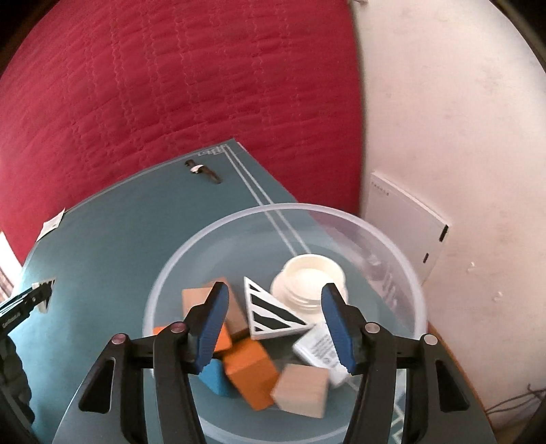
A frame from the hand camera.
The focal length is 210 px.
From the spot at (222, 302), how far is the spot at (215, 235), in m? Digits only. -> 0.120
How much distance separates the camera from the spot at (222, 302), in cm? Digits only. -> 10.6
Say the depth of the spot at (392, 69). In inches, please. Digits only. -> 17.8
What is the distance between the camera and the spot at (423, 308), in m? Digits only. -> 0.119
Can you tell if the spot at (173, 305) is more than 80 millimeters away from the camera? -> yep
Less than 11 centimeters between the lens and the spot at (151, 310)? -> nope
